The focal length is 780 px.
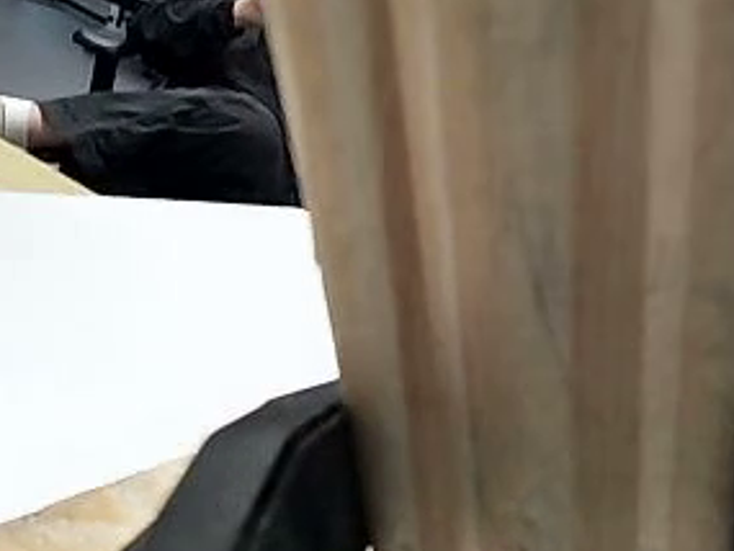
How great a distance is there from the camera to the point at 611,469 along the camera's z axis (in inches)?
2.92

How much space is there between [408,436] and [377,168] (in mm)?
28

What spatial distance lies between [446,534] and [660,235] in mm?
40

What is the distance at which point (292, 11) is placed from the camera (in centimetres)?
7.1

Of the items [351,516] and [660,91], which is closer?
[660,91]

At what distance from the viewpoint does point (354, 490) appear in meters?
0.084

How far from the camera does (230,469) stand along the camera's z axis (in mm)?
73

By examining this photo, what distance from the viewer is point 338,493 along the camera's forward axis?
8.1cm

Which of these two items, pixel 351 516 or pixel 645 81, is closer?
pixel 645 81

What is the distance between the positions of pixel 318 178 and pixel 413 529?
39 mm

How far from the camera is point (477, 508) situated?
81 mm

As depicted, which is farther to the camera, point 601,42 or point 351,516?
point 351,516

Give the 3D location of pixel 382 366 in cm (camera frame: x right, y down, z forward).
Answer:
(0.2, 0.9, 7.9)

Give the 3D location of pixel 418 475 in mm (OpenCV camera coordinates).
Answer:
(5, 21, 82)

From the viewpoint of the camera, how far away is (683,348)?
6.8 cm

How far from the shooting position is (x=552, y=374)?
7.3 centimetres

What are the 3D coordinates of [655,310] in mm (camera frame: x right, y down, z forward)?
(26, 3, 67)

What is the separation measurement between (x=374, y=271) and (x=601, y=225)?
0.072ft

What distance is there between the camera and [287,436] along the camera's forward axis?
7.7 centimetres
